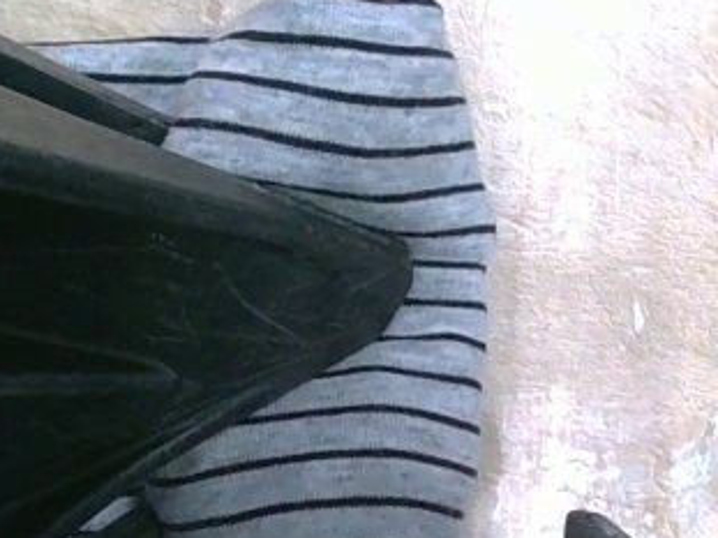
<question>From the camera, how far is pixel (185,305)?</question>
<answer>about 11.2 cm</answer>
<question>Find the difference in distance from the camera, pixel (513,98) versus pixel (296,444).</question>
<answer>about 3.3 cm</answer>
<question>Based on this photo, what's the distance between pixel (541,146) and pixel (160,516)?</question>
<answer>about 8.5 cm</answer>
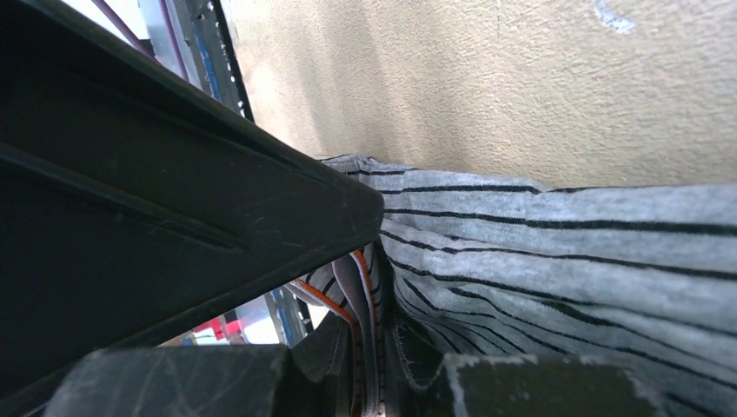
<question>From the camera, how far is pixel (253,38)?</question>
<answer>about 21.3 cm</answer>
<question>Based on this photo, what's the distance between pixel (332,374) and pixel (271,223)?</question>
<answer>about 3.4 cm</answer>
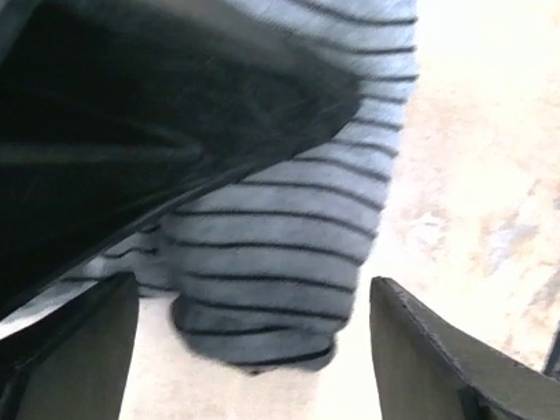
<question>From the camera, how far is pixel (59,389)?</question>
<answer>about 9.8 cm</answer>
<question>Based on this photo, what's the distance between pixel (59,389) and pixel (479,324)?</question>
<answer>about 12.7 cm</answer>
